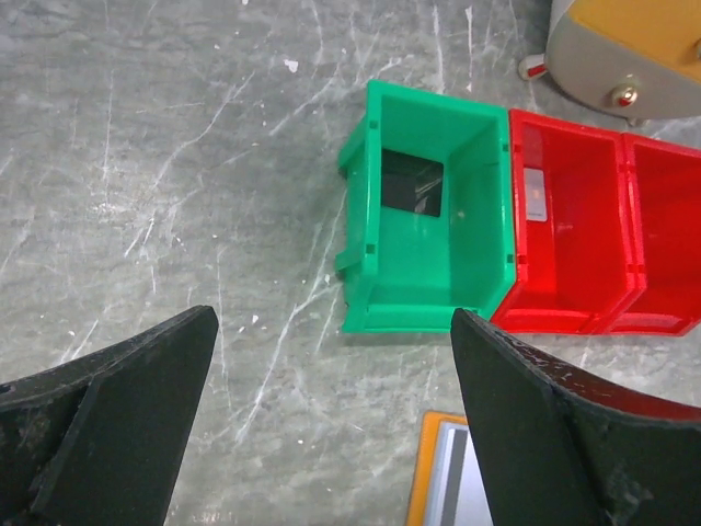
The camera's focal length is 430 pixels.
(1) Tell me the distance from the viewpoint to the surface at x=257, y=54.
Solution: 0.367 m
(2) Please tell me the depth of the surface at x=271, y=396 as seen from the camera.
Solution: 0.332 m
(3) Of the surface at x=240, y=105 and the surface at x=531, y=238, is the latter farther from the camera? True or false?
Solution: True
